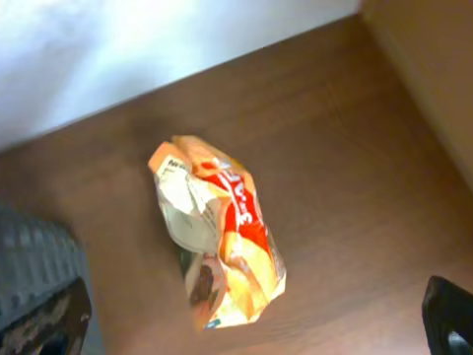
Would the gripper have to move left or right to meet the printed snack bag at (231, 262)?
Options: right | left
left
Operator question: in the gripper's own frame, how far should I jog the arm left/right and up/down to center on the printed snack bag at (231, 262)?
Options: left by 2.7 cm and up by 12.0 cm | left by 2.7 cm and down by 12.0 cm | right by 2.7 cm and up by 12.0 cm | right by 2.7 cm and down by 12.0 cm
left by 2.7 cm and down by 12.0 cm
